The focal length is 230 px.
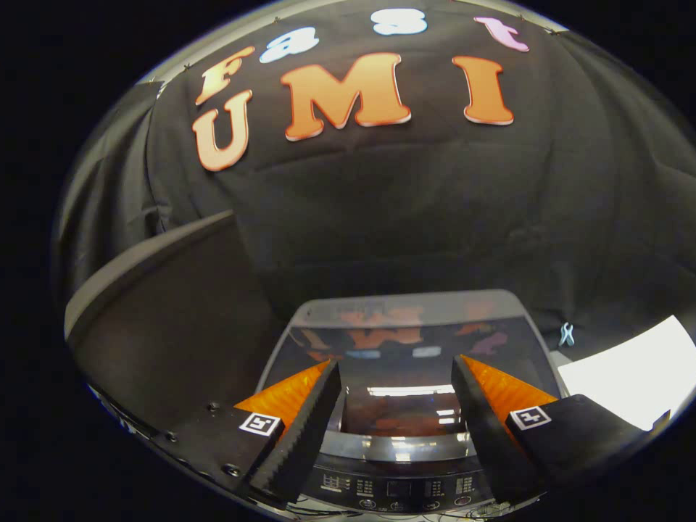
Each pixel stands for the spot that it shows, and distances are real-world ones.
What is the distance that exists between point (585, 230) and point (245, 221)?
1.406 metres

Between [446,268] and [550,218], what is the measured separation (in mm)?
484

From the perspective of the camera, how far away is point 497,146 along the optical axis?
54.9 centimetres

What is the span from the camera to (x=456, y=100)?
499 mm

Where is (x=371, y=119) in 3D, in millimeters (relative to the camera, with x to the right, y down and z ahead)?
(45, -490, 583)

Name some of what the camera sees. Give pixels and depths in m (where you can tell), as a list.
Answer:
- control panel [395,487]
- top-loading washing machine [402,308]
- black cloth wall [431,217]: 0.710 m
- small pale clip [566,334]: 0.816 m

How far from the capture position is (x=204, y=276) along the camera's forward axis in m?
0.254

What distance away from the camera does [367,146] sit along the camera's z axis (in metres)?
0.631

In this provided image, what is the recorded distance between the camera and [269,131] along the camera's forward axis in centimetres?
63.9

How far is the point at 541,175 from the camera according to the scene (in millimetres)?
553

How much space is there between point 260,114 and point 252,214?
423mm

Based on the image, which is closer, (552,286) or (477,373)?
(477,373)

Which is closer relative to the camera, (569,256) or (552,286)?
(569,256)

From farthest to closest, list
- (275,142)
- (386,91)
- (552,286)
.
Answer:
(552,286)
(275,142)
(386,91)

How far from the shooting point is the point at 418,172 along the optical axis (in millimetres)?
648

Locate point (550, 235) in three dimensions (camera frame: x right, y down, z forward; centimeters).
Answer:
(77.3, -12.4, 64.7)

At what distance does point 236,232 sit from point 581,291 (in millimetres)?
1401

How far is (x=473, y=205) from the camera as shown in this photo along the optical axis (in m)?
0.665
